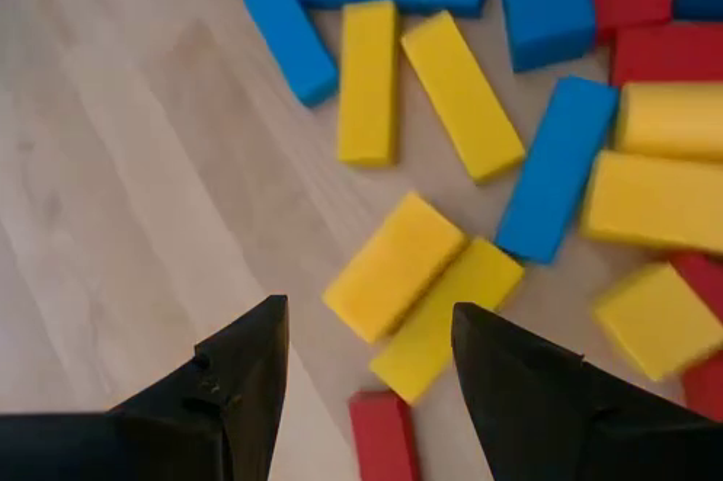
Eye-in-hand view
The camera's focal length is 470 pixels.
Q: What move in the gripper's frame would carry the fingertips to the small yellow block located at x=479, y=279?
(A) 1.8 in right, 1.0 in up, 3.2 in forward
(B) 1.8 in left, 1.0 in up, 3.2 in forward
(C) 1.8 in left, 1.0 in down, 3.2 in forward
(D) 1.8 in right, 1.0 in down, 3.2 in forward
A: (D) 1.8 in right, 1.0 in down, 3.2 in forward
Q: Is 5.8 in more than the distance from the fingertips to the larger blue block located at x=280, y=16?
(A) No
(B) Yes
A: (A) No
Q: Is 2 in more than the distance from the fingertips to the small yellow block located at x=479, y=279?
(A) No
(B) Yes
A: (A) No
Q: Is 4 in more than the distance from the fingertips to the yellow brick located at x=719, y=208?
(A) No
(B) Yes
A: (A) No
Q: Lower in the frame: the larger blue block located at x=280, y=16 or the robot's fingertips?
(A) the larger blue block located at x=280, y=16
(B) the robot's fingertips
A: (B) the robot's fingertips
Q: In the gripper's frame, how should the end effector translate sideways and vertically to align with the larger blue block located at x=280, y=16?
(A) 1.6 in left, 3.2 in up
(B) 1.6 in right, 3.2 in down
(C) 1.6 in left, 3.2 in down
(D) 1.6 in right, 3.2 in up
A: (A) 1.6 in left, 3.2 in up
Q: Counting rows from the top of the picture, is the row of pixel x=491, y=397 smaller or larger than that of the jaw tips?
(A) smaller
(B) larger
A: (B) larger
